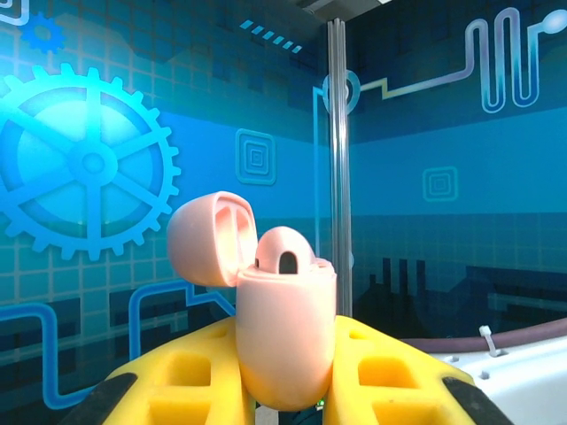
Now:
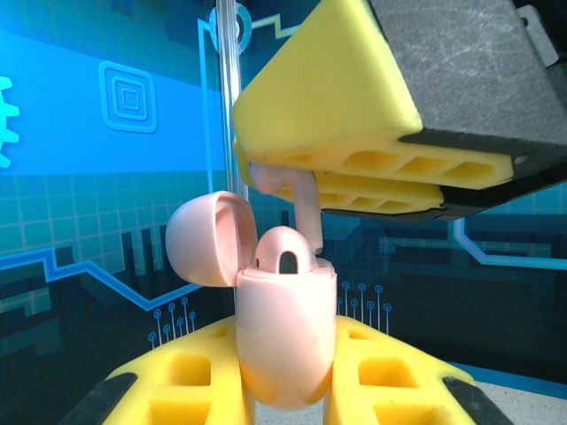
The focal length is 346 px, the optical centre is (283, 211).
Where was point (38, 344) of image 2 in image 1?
hidden
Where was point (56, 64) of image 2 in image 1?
[207, 134]
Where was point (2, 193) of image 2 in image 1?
[164, 233]
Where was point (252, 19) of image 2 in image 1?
[361, 82]
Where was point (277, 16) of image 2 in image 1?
[384, 79]
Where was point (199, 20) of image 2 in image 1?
[314, 88]
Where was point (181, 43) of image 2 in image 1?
[298, 109]
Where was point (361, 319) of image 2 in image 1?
hidden
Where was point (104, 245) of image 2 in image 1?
hidden
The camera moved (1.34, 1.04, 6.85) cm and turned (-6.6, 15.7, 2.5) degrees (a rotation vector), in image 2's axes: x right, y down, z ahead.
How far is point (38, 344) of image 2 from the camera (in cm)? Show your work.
In image 1: hidden, so can't triangulate
Depth by eye ≈ 48.8 cm
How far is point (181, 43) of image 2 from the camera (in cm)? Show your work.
In image 1: (298, 109)
Lens distortion: small
Without the rotation = (298, 109) rotated by (6.6, -15.7, -2.5) degrees = (194, 62)
Shift in y = 62 - 43 = 19 px
Pixels from centre = 62 - 211 = -149 px
Depth = (focal length · move down - pixels from centre · move ahead) / shift = (346 · 1.04 - (-149) · 6.85) / 19 = (359.84 - (-1020.65)) / 19 = 1380.49 / 19 = 72.7 cm
